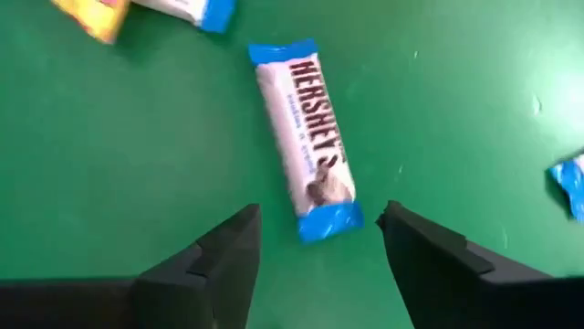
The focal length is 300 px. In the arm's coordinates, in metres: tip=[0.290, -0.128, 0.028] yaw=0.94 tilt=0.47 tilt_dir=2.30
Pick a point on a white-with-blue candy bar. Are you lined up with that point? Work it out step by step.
White-with-blue candy bar: at (290, 80)
Going straight down, the gripper lands at: (316, 211)
Offset right in the picture ≈ -0.012 m
Offset up in the picture ≈ 0.057 m
Picture right, in the arm's axes = (cos(yaw), sin(yaw)) = (cos(0.94), sin(0.94)) = (0.590, 0.808)
Picture up, in the arm's axes = (-sin(yaw), cos(yaw)) = (-0.808, 0.590)
Move = offset right * picture right + offset up * picture up = -0.012 * (0.590, 0.808) + 0.057 * (-0.808, 0.590) = (-0.053, 0.024) m
Goal = tip + move = (0.290, -0.128) + (-0.053, 0.024) = (0.237, -0.104) m
Distance to move = sqrt((-0.053)^2 + 0.024^2) = 0.058 m
Lined up (within 0.02 m)? 0.058 >= 0.02, so no
